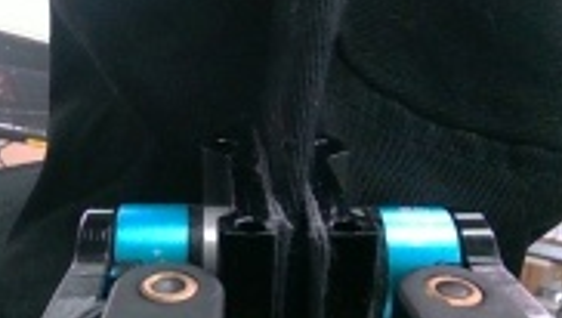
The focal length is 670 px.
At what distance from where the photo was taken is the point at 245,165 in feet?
0.34

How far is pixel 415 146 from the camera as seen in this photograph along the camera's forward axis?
13.7 centimetres

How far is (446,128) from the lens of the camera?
0.14 metres

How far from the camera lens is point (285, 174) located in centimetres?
9.7

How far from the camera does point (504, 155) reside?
0.452 ft

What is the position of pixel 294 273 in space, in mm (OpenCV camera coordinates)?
(2, 15, 91)

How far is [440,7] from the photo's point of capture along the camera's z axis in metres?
0.14

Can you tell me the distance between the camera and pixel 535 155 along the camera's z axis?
5.36 inches

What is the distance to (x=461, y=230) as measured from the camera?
0.303 ft

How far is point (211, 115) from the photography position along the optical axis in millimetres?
136
